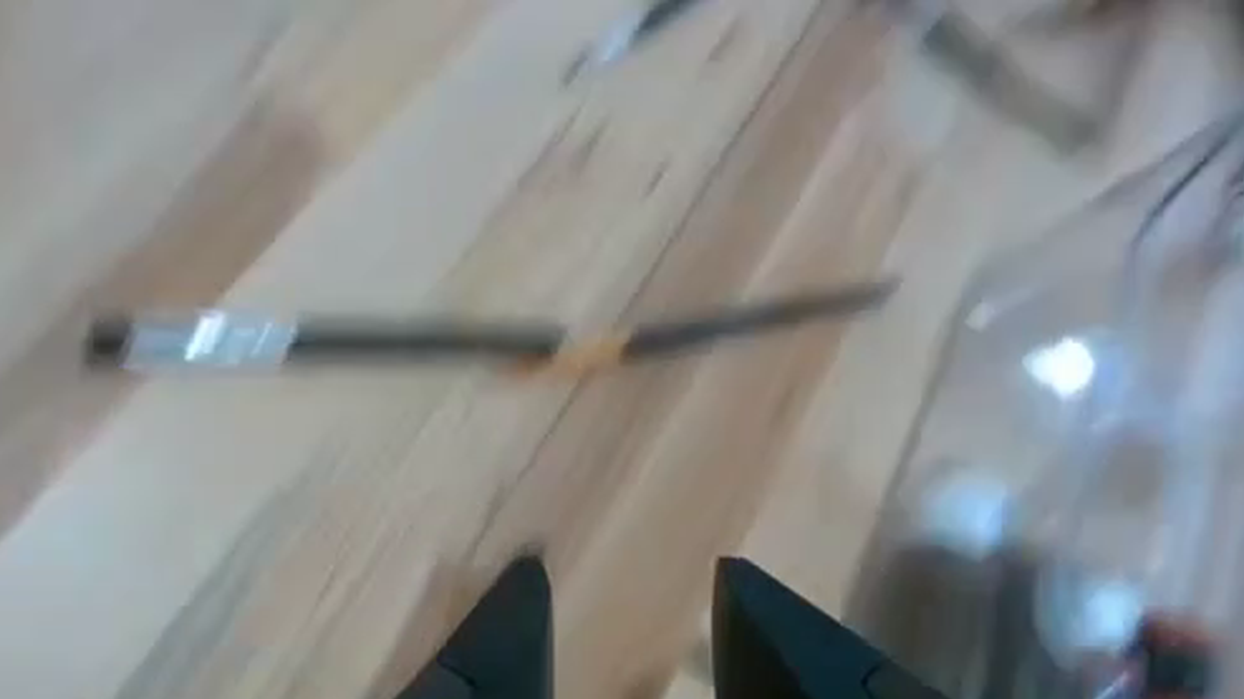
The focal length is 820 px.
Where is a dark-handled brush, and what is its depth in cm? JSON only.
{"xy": [213, 339], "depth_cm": 22.2}
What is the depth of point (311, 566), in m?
0.221
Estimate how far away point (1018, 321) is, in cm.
35.5
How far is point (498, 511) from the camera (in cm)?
24.5
